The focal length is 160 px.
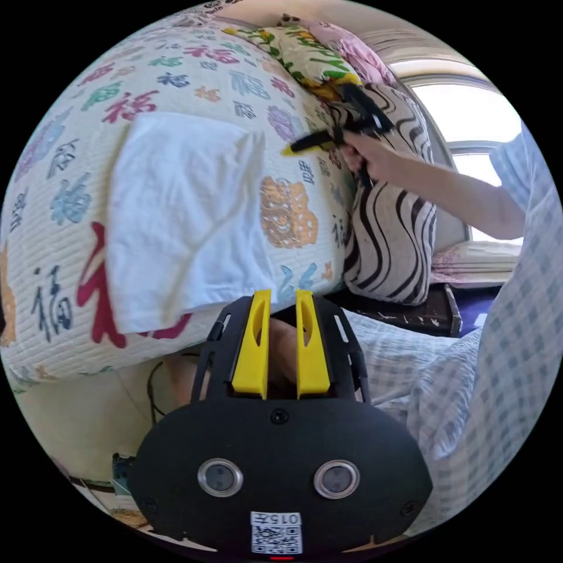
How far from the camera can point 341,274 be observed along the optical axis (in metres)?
0.643

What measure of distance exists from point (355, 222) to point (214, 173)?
523 millimetres

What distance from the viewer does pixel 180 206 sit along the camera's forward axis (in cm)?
25.4

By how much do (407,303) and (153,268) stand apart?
31.78 inches

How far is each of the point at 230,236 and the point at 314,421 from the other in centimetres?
34.0

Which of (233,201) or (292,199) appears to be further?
(292,199)

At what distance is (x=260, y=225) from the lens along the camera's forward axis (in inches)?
14.53

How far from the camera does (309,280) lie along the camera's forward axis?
0.501 m

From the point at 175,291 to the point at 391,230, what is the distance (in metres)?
0.676

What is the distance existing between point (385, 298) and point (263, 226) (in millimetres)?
537

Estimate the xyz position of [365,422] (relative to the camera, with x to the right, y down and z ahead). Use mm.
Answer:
(29, 48, 42)

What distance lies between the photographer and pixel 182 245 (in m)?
0.263

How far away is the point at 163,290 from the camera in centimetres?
24.8

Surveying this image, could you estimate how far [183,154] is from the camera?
0.237m

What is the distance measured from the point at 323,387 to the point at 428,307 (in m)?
0.647

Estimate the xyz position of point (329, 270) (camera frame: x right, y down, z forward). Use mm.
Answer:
(162, -59, 570)

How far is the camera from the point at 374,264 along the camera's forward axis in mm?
545

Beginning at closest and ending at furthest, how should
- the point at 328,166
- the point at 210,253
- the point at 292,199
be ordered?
the point at 210,253 < the point at 292,199 < the point at 328,166

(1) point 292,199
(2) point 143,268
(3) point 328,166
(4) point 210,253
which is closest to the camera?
(2) point 143,268

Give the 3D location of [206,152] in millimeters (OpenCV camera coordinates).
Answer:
(-174, -303, 269)

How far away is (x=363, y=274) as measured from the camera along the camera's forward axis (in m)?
0.576

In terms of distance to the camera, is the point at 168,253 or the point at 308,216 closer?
the point at 168,253

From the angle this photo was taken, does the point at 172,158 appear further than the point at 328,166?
No
